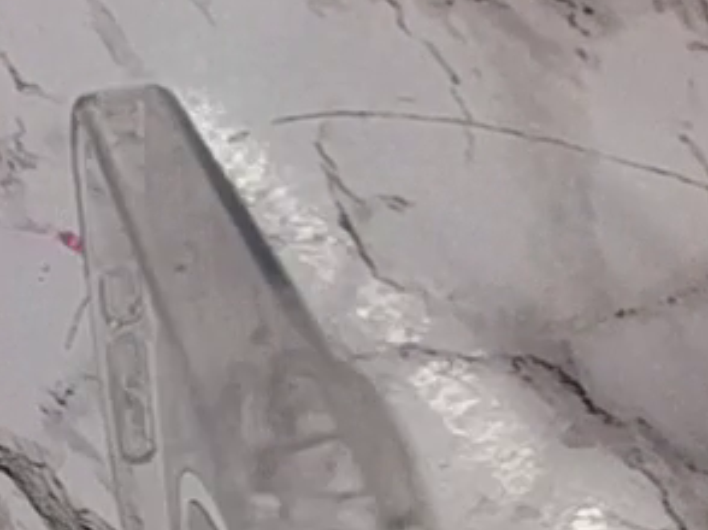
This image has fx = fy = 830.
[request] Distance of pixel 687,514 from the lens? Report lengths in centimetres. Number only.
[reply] 11.9
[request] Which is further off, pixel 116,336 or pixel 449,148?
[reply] pixel 116,336
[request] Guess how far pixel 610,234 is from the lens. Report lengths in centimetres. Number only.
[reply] 11.9
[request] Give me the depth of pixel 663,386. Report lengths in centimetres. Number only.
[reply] 11.8
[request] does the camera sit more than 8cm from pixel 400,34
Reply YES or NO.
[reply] YES
